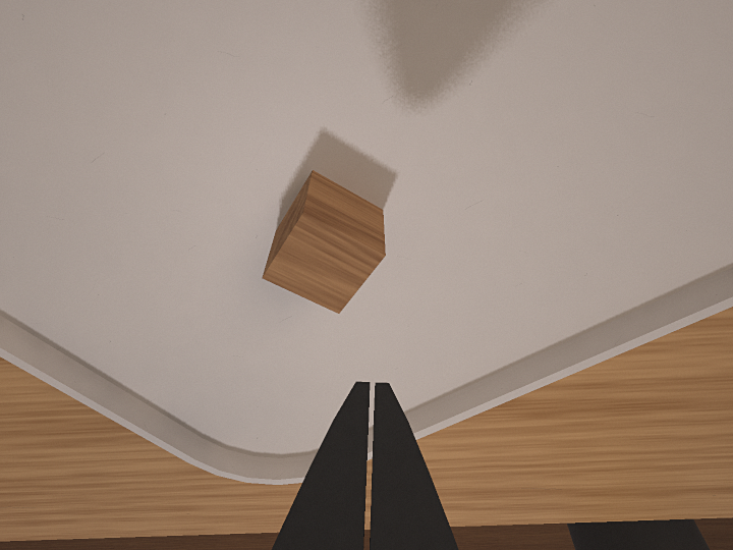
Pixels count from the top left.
the tray seen at [413, 108] distance from lens ... 14.4cm
3D distance between the tray seen at [413, 108] and the block seen at [326, 243] ... 4.9cm
viewer distance to the block seen at [326, 243] ... 14.0cm
farther from camera (pixel [576, 287] vs pixel [298, 403]) ... Pixel [298, 403]
measured depth of pixel [246, 212] ... 16.6cm
lens-to-pixel [165, 128] distance ... 14.8cm
distance camera to pixel [712, 524] ... 157.4cm
